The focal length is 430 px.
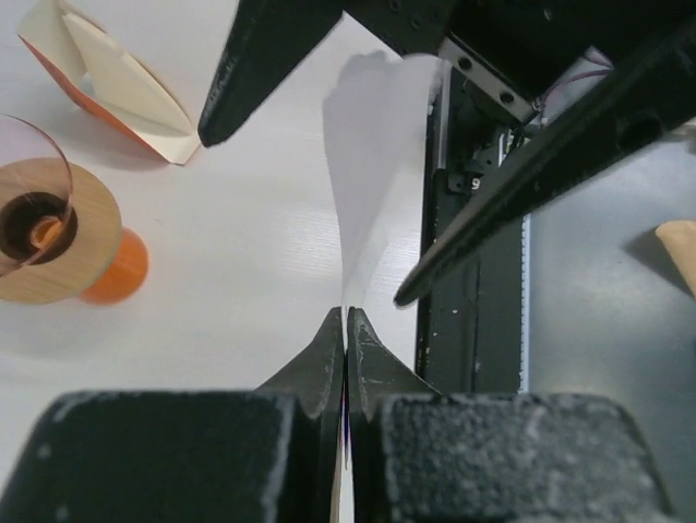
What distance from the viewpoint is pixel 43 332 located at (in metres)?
0.447

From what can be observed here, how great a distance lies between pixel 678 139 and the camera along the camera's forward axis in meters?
0.623

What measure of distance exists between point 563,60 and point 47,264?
1.208 feet

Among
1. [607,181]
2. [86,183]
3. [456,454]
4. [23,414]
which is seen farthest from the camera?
[607,181]

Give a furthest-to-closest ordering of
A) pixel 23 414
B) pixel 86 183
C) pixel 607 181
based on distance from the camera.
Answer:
pixel 607 181
pixel 23 414
pixel 86 183

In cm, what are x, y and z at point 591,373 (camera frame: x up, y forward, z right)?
(-14.0, 52.2, 30.3)

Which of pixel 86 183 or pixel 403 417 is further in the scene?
pixel 86 183

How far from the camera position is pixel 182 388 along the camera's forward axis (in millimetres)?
454

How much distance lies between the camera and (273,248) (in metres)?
0.503

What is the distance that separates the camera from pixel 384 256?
0.523 m

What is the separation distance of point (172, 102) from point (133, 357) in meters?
0.282

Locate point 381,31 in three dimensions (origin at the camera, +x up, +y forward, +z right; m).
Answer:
(0.087, 0.161, 0.013)

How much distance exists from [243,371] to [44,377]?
0.202 meters

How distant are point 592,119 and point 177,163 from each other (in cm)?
48.7

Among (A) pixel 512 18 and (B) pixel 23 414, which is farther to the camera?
(B) pixel 23 414

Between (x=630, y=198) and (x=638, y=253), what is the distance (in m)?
0.081

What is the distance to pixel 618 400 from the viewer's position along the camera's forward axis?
1.702ft

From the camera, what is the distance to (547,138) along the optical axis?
0.361 feet

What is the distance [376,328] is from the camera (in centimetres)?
50.0

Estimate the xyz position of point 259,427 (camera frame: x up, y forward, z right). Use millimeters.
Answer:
(-13, 33, -7)

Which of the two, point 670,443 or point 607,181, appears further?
point 607,181

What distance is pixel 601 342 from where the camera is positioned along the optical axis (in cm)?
53.4
